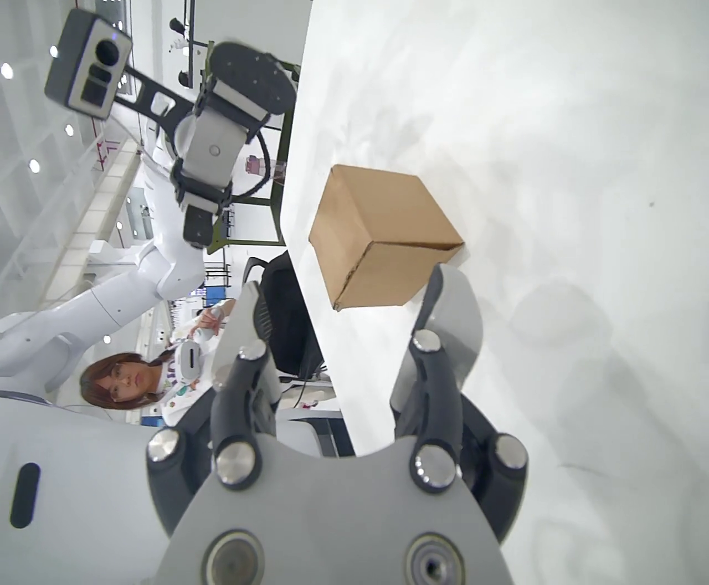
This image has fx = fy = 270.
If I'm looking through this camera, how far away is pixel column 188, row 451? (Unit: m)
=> about 0.063 meters
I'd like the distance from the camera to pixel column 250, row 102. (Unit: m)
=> about 0.190 meters
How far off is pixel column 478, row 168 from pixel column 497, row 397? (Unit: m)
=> about 0.159 meters
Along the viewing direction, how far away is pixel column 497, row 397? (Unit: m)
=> about 0.175 meters
